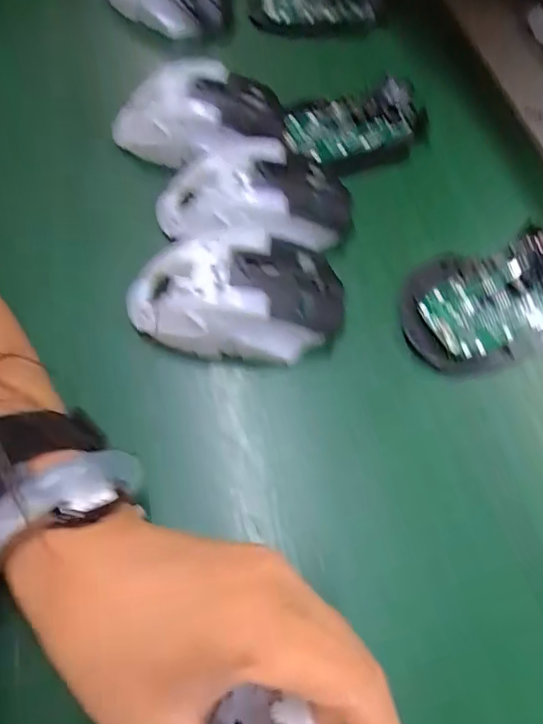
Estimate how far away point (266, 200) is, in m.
0.278
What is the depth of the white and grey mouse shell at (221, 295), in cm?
26.7
